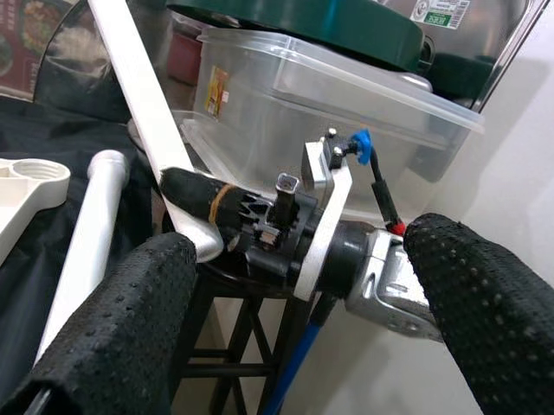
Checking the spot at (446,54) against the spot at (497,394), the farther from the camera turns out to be the spot at (446,54).
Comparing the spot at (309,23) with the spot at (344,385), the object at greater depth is the spot at (344,385).
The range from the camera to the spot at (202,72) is 529 mm.
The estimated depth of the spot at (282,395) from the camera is 637 mm.
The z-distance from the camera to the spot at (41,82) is 682 mm.
